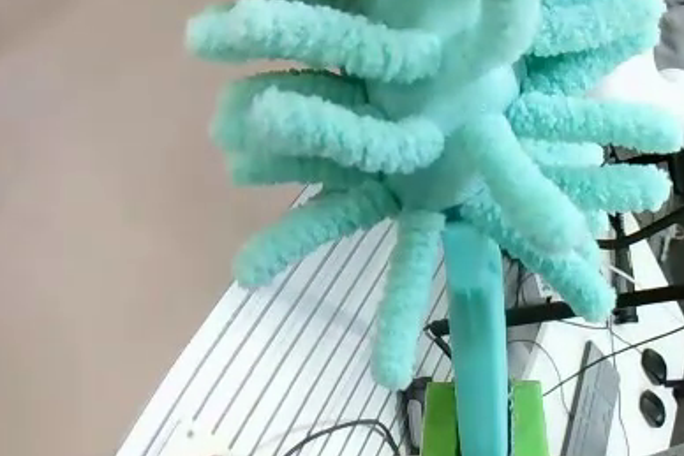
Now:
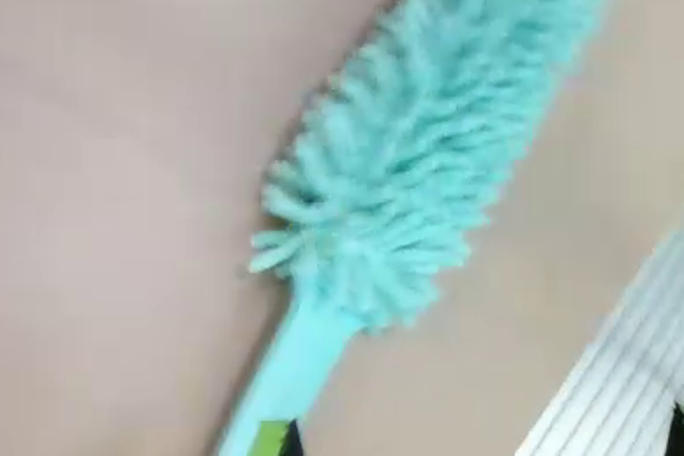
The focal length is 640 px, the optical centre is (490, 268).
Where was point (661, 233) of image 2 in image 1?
[287, 205]
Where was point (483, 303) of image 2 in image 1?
[137, 260]
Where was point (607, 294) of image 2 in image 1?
[238, 251]
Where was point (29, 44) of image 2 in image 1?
out of view
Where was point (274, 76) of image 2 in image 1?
out of view
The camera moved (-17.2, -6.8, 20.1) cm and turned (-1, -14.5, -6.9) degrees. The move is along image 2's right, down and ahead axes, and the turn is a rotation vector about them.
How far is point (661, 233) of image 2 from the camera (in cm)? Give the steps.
In image 1: (287, 205)
Lens distortion: too large to triangulate
Depth ≈ 49.6 cm
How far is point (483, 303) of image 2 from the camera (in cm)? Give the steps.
In image 1: (137, 260)
Lens distortion: too large to triangulate
Depth ≈ 37.9 cm
